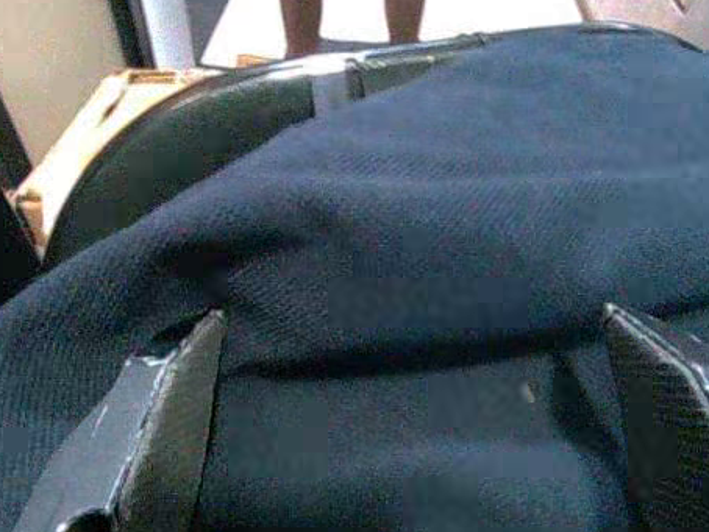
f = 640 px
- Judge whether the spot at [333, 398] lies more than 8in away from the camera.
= nope
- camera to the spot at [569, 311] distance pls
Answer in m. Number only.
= 0.112
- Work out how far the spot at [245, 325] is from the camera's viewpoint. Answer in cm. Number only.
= 11.1
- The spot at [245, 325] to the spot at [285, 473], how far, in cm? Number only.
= 2.5
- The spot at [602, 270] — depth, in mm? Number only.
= 113
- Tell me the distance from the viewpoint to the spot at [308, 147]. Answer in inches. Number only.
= 5.1
